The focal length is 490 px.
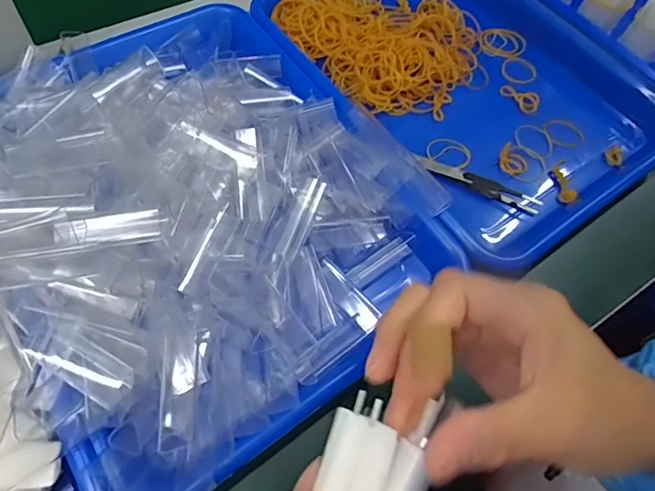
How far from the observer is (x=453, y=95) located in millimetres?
427

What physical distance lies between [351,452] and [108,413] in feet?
0.466

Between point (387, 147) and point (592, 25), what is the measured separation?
254mm

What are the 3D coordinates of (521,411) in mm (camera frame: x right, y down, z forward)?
(78, 66, 210)

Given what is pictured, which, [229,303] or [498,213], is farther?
[498,213]

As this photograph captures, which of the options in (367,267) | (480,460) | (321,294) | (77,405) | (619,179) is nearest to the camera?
(480,460)

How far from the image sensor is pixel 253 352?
0.289 meters

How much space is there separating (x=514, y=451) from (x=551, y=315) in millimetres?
56

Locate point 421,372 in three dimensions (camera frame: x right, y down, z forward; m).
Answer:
(0.038, 0.051, 0.209)

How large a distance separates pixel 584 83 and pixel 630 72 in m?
0.036

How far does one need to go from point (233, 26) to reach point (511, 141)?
261 mm

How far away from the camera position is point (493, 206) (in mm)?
391

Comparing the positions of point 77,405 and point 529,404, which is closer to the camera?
point 529,404

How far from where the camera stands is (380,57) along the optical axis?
1.354 feet

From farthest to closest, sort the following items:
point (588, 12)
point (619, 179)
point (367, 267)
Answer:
point (588, 12), point (619, 179), point (367, 267)

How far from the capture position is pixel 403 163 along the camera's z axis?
35.2 centimetres

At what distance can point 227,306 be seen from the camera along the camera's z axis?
0.949 feet

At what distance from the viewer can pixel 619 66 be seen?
0.437 meters

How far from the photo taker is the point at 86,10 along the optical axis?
1046 millimetres

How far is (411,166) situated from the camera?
353 millimetres

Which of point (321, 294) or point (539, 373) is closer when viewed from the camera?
point (539, 373)

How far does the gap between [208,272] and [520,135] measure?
0.287m

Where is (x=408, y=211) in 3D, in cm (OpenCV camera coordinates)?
(5.6, -2.6, 35.0)
